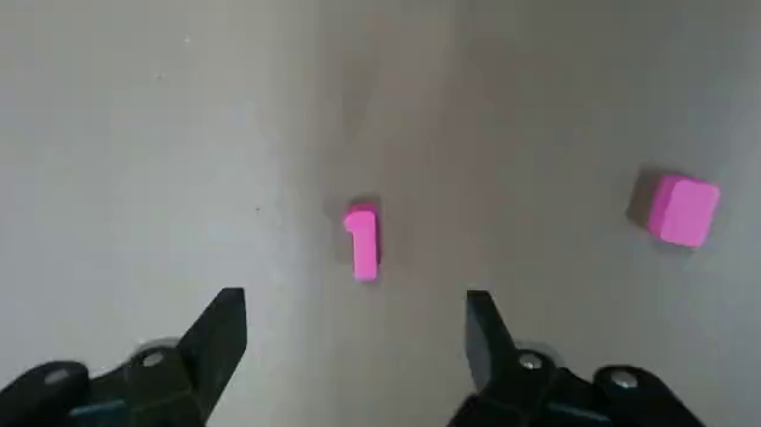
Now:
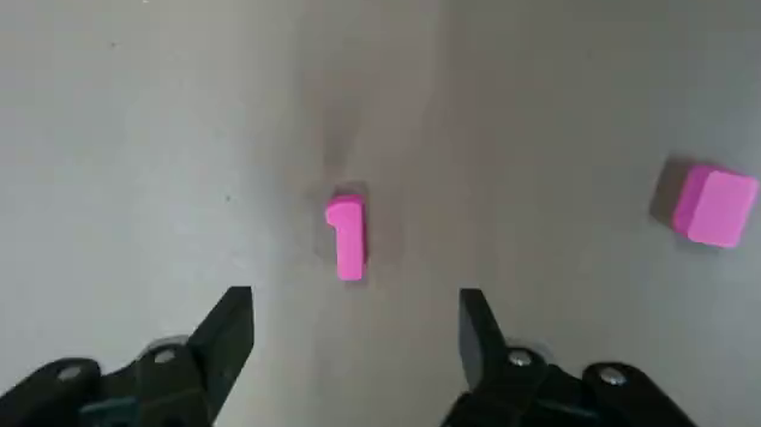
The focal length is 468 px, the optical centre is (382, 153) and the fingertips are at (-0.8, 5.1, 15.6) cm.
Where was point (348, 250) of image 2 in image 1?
[363, 254]
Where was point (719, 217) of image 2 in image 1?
[688, 220]
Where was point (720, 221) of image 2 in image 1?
[689, 223]
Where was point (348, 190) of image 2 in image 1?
[363, 200]
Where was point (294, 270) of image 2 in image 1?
[315, 274]
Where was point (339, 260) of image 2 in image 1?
[355, 264]
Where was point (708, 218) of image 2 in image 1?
[678, 221]
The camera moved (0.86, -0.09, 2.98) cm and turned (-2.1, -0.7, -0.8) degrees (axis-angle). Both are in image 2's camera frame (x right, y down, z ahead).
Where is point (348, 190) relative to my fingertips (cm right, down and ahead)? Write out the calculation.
Same point in image 1: (363, 200)
Lens distortion: small
Without the rotation = (363, 200) rotated by (2.1, 0.7, 0.8) degrees = (368, 182)
Parallax in x = 368 - 348 = 20 px
Pixels from centre = 368 - 382 = -14 px
Depth = (focal length * move right - pixels from centre * move ahead) / parallax = (468 * 0.86 - (-14) * 2.98) / 20 = (402.48 - (-41.72)) / 20 = 444.2 / 20 = 22.2 cm
Right of the camera = (x - centre x) * depth / focal length = (348 - 382) * 22.2 / 468 = -1.6 cm
Down from the camera = (y - centre y) * depth / focal length = (190 - 153) * 22.2 / 468 = 1.8 cm
Offset = (right, down, depth) - fingertips = (-1.6, 1.8, 22.2) - (-0.8, 5.1, 15.6) = (-0.8, -3.3, 6.6) cm
Between the fingers? no
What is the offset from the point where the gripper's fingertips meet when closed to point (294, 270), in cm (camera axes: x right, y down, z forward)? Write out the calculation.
Same point in image 1: (315, 274)
Lens distortion: small
Without the rotation = (315, 274) rotated by (2.1, 0.7, 0.8) degrees = (320, 255)
Parallax in x = 320 - 294 = 26 px
Pixels from centre = 320 - 382 = -62 px
Depth = (focal length * move right - pixels from centre * move ahead) / parallax = (468 * 0.86 - (-62) * 2.98) / 26 = (402.48 - (-184.76)) / 26 = 587.24 / 26 = 22.6 cm
Right of the camera = (x - centre x) * depth / focal length = (294 - 382) * 22.6 / 468 = -4.2 cm
Down from the camera = (y - centre y) * depth / focal length = (270 - 153) * 22.6 / 468 = 5.7 cm
Offset = (right, down, depth) - fingertips = (-4.2, 5.7, 22.6) - (-0.8, 5.1, 15.6) = (-3.4, 0.6, 7.0) cm
Between the fingers? no
